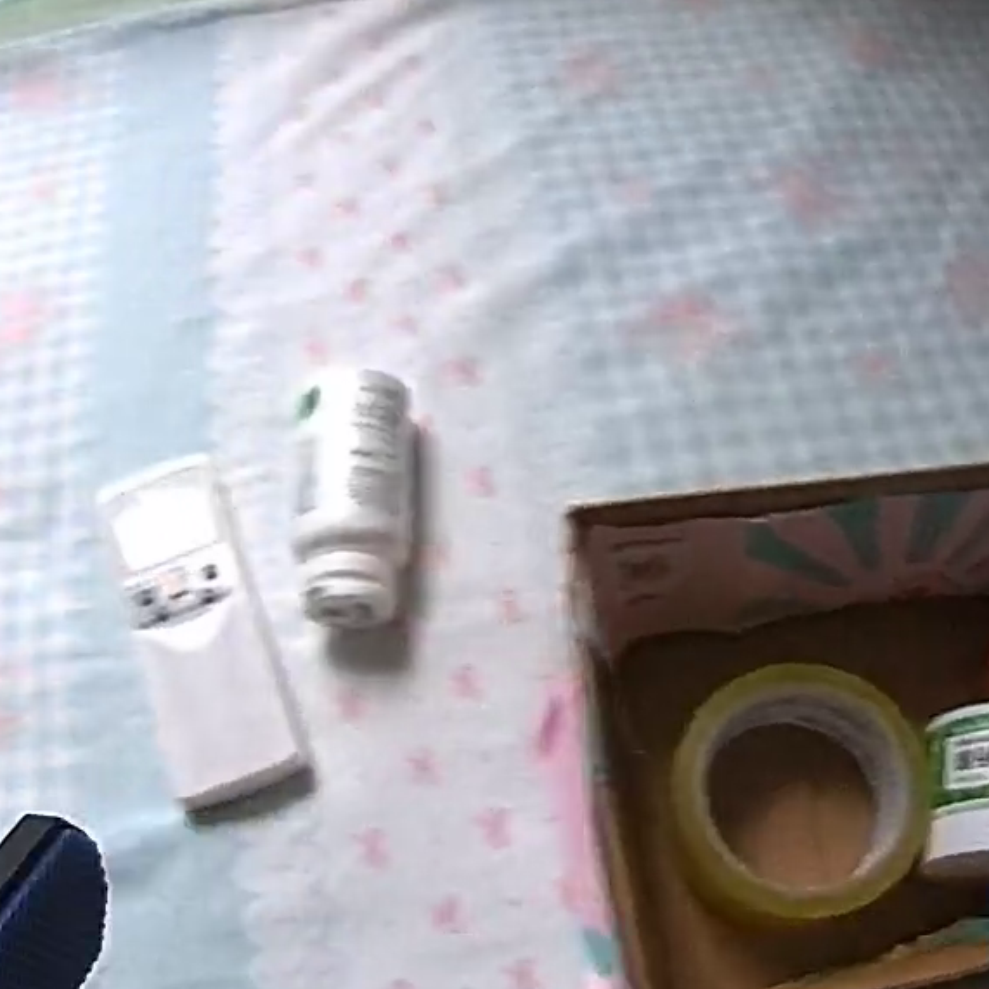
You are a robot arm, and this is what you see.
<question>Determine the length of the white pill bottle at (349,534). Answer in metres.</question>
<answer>0.113 m end to end.</answer>
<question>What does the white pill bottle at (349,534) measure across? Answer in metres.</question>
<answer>roughly 0.050 m</answer>
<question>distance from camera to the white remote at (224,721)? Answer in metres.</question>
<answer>Estimated at 0.409 m.</answer>
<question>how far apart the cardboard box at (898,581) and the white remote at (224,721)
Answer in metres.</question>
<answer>They're about 0.278 m apart.</answer>
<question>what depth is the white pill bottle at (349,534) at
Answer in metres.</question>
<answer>Estimated at 0.422 m.</answer>
